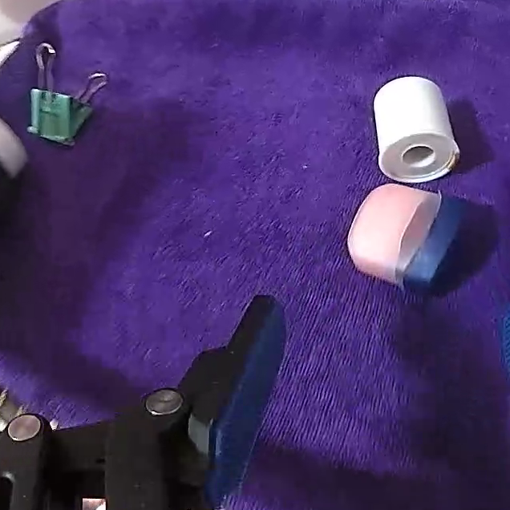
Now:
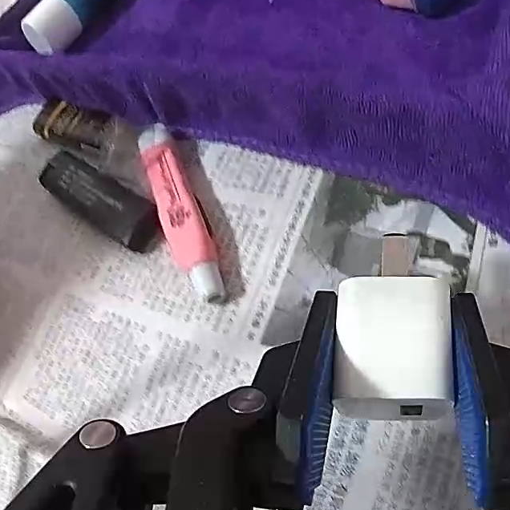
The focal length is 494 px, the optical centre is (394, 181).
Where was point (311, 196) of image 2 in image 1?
out of view
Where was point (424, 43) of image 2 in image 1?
[418, 348]
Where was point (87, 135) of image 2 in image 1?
hidden
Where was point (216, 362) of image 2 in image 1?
out of view
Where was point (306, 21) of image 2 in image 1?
[257, 285]
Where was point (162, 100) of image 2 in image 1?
hidden
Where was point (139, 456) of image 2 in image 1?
on the gripper
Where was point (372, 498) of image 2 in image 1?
out of view
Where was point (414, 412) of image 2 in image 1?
out of view
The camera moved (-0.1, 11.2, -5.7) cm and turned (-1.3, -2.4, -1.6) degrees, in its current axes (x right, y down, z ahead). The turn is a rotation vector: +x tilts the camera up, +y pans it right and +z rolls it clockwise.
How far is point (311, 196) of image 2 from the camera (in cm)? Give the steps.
Same point in image 1: out of view, so can't triangulate
Depth by eye ≈ 18.0 cm
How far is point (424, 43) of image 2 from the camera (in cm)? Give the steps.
Same point in image 1: (418, 348)
Lens distortion: too large to triangulate
Depth by eye ≈ 21.3 cm
